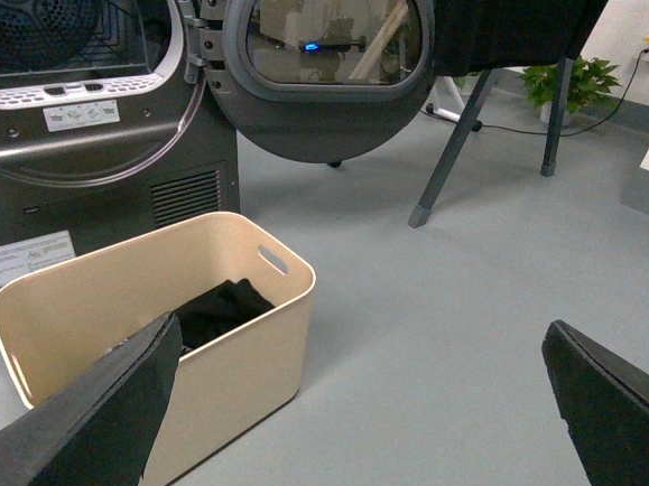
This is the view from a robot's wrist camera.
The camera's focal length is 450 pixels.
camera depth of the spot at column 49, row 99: 80.1 cm
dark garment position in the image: column 220, row 310
